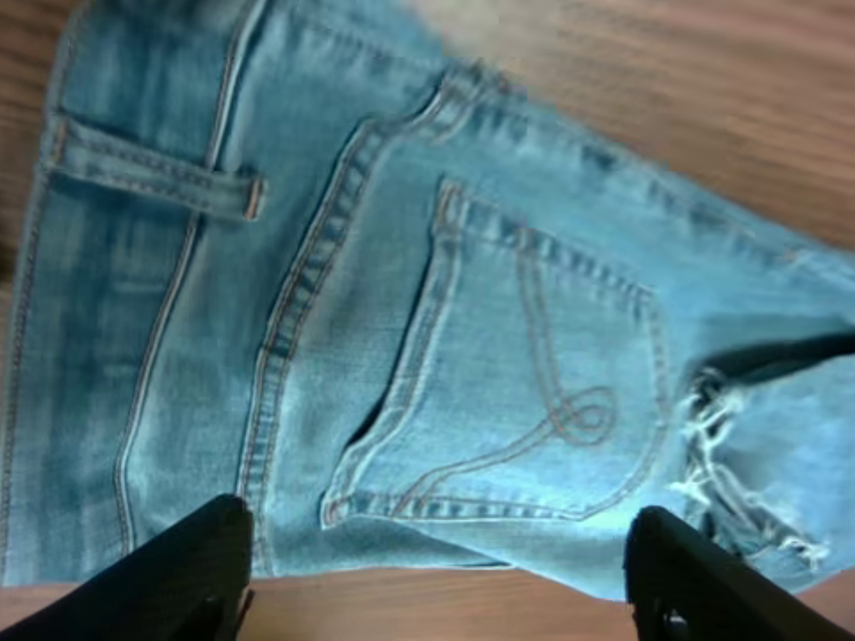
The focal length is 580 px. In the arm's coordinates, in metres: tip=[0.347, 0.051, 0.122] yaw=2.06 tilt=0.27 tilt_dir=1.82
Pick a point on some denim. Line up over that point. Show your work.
Denim: at (399, 319)
Spot straight below the gripper: (343, 237)
Error right in the image ≈ 0.018 m
Error up in the image ≈ -0.036 m
Image right, in the arm's axes = (cos(yaw), sin(yaw)) = (cos(2.06), sin(2.06)) = (-0.470, 0.883)
Image up, in the arm's axes = (-sin(yaw), cos(yaw)) = (-0.883, -0.470)
Move = error right × image right + error up × image up = 0.018 × (-0.470, 0.883) + (-0.036) × (-0.883, -0.470) = (0.023, 0.033) m
New position = tip + move = (0.347, 0.051) + (0.023, 0.033) = (0.370, 0.084) m
Distance to move = √(0.023² + 0.033²) = 0.040 m
Lined up before the move (within 0.02 m)? 0.040 ≥ 0.02, so no
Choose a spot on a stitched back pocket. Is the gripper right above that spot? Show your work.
Stitched back pocket: at (515, 435)
Spot straight below the gripper: (343, 237)
Error right in the image ≈ 0.069 m
Error up in the image ≈ -0.102 m
Image right, in the arm's axes = (cos(yaw), sin(yaw)) = (cos(2.06), sin(2.06)) = (-0.470, 0.883)
Image up, in the arm's axes = (-sin(yaw), cos(yaw)) = (-0.883, -0.470)
Move = error right × image right + error up × image up = 0.069 × (-0.470, 0.883) + (-0.102) × (-0.883, -0.470) = (0.058, 0.109) m
New position = tip + move = (0.347, 0.051) + (0.058, 0.109) = (0.405, 0.160) m
Distance to move = √(0.058² + 0.109²) = 0.123 m
Lined up (within 0.02 m)? 0.123 ≥ 0.02, so no
